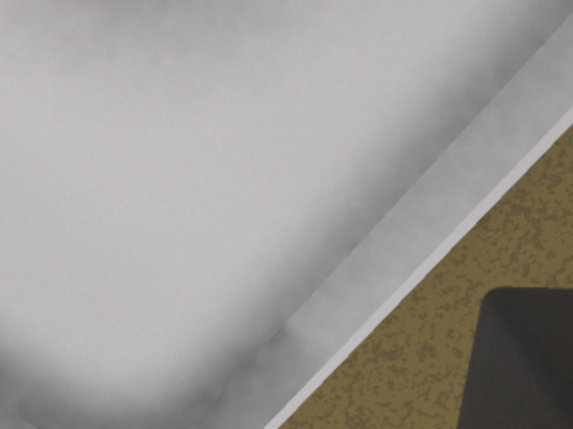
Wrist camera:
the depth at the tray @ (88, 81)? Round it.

19 cm

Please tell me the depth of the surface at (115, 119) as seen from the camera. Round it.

20 cm

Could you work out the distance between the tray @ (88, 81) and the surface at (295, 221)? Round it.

5 cm

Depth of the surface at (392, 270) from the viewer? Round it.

20 cm

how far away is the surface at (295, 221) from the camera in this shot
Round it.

21 cm

